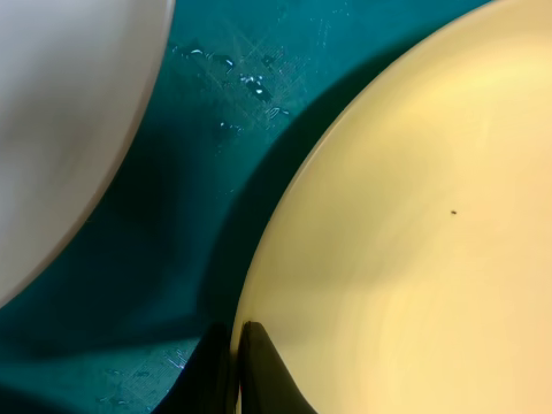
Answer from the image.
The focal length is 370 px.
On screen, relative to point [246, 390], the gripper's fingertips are higher.
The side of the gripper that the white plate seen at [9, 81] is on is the left.
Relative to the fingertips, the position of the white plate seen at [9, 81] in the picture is higher.
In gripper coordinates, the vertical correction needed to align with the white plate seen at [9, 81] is 6.2 cm up.
